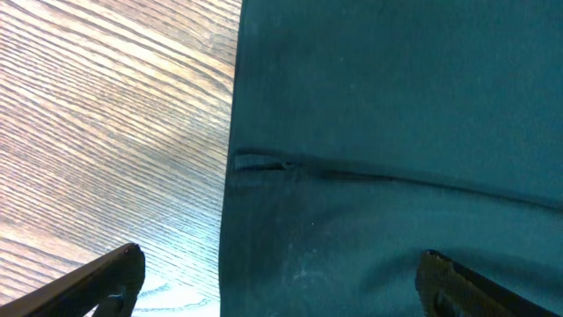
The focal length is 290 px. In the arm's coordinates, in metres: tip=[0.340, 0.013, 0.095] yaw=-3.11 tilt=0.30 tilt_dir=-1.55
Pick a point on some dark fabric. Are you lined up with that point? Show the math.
Dark fabric: at (396, 148)
Going straight down, the gripper lands at: (281, 185)
Offset right in the picture: about 0.078 m
Offset up in the picture: about 0.027 m
Picture right, in the arm's axes = (cos(yaw), sin(yaw)) = (cos(-3.11), sin(-3.11)) = (-1.000, -0.032)
Picture up, in the arm's axes = (-sin(yaw), cos(yaw)) = (0.032, -1.000)
Move = offset right * picture right + offset up * picture up = 0.078 * (-1.000, -0.032) + 0.027 * (0.032, -1.000) = (-0.077, -0.029) m
Target = tip + move = (0.340, 0.013) + (-0.077, -0.029) = (0.263, -0.016) m
Distance to move = sqrt((-0.077)^2 + (-0.029)^2) = 0.082 m
Lined up (within 0.02 m)? 0.082 >= 0.02, so no
